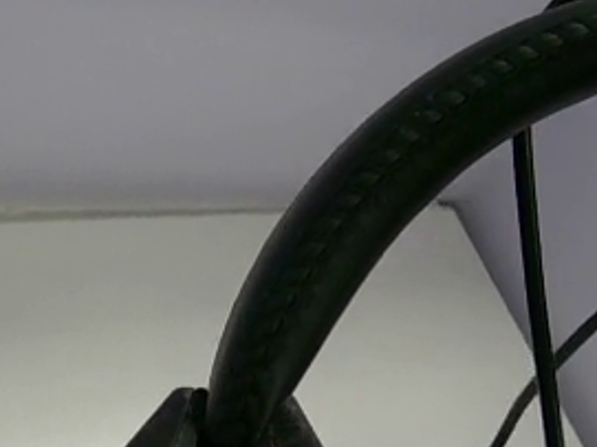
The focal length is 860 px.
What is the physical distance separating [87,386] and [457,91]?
57.7 centimetres

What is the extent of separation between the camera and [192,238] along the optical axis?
31.45 inches

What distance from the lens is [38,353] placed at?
64.2 centimetres

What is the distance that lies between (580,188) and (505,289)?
0.144 metres

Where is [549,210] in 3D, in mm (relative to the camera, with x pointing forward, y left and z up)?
(958, -274, 13)

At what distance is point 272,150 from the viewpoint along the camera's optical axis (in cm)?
80.4

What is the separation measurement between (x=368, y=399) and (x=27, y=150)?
0.371 metres

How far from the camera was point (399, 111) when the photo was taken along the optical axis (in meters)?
0.117

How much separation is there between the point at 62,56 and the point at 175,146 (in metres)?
0.157

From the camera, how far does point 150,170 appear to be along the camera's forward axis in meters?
0.752

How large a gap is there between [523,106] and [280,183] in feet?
2.437

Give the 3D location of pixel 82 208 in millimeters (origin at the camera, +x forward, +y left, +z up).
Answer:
(757, 190, 13)

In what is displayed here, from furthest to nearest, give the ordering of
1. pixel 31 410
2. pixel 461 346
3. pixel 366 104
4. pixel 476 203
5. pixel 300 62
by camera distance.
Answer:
pixel 476 203 > pixel 461 346 > pixel 366 104 > pixel 300 62 > pixel 31 410

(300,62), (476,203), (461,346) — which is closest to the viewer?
(300,62)

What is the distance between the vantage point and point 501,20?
77.4 centimetres

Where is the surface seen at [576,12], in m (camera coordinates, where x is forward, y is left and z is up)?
(0.121, -0.037, 0.028)

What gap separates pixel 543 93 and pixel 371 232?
3.0 cm

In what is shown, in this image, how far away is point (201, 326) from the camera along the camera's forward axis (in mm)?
740

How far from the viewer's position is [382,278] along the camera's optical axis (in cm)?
90.0

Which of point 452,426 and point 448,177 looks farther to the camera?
point 452,426

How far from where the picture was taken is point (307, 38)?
2.261 ft

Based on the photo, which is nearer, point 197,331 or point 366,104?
point 197,331
